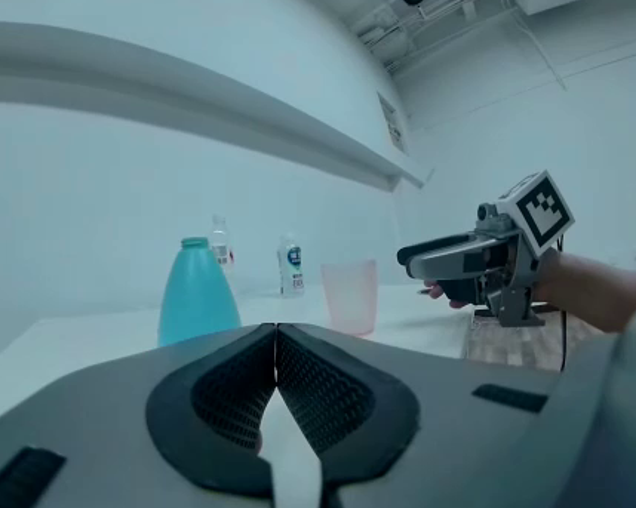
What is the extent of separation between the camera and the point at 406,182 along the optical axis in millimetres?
2038

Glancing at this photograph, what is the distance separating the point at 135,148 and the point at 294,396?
749 millimetres

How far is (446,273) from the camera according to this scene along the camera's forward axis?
0.719 ft

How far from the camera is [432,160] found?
2.232 meters

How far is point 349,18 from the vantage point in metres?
1.524

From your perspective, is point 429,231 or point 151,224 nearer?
point 151,224

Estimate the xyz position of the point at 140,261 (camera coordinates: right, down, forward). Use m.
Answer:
(-0.483, 0.037, 0.501)

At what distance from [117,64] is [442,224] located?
267.4cm

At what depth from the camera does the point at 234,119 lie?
0.765 m

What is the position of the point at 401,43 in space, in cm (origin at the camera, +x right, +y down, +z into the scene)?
(110.6, -237.5, 192.1)

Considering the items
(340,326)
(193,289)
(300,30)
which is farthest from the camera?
(300,30)

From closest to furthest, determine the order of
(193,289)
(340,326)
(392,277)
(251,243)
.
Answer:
(193,289), (340,326), (251,243), (392,277)

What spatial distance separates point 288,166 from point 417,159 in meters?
1.946

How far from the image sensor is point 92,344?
23.1cm

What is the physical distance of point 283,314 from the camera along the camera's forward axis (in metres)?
0.452

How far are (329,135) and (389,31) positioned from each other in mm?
2018

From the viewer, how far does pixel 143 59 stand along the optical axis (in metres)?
0.378

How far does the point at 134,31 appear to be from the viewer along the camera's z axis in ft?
1.004

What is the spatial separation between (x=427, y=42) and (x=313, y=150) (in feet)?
8.179

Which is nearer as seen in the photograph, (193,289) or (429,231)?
(193,289)

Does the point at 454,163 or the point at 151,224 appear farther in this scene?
the point at 454,163

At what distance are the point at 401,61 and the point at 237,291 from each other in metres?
3.224

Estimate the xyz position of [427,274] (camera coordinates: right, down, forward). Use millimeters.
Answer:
(111, 23, 226)
